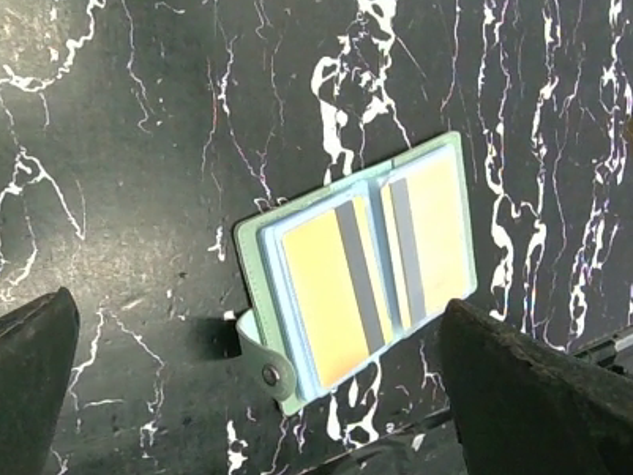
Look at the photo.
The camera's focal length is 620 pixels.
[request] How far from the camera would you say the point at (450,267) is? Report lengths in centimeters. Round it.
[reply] 37cm
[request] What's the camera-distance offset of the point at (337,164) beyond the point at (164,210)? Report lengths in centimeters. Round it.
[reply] 6cm
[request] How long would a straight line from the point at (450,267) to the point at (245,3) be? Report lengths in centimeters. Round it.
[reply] 19cm
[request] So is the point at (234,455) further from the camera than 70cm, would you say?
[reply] nope
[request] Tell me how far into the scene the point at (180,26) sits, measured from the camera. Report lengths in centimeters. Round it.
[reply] 25cm
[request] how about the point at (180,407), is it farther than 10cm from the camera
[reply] yep
